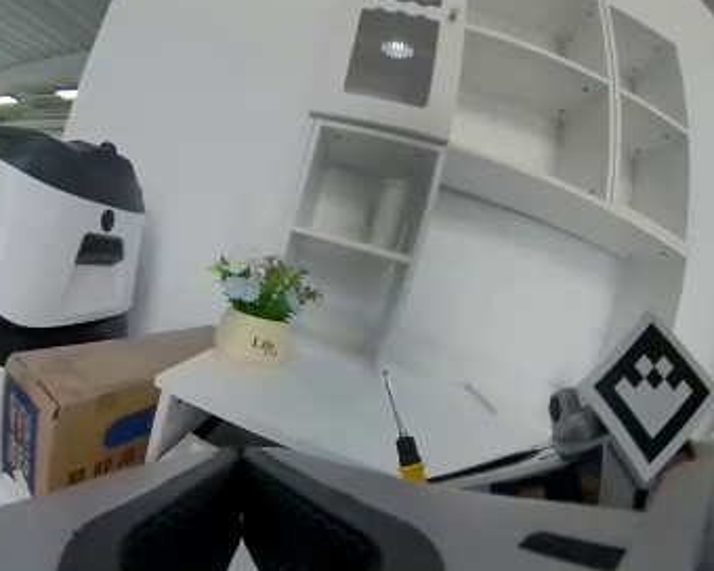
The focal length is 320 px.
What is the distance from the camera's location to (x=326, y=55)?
0.65 m

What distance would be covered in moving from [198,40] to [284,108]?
473 millimetres

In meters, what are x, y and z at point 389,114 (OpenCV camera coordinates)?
(0.084, -0.353, 0.645)

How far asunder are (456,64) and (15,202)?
929mm

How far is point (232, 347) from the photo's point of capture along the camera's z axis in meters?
0.46

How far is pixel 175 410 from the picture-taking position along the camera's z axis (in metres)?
0.35

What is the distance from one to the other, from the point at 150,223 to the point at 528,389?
1.28 meters

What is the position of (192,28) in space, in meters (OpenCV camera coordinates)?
(-0.524, -0.982, 0.880)

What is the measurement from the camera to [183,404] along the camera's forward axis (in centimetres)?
37.5

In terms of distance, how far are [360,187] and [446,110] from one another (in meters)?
0.33

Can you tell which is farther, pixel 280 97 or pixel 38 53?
pixel 38 53

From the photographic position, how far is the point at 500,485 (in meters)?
0.17

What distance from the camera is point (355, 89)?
2.119 feet

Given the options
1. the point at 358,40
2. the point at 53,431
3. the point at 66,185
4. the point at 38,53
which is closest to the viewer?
the point at 53,431

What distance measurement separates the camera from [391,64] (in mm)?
646

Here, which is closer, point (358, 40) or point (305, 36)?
point (358, 40)

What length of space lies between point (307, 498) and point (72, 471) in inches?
19.33

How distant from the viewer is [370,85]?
2.121 ft

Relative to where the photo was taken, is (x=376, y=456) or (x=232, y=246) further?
(x=232, y=246)

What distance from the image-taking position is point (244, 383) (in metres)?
0.39

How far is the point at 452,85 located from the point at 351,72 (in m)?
0.22

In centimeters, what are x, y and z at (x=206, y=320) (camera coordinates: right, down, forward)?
(-45.0, 10.8, 88.4)

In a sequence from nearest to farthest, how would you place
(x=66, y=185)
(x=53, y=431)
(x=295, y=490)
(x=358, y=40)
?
(x=295, y=490) < (x=53, y=431) < (x=66, y=185) < (x=358, y=40)
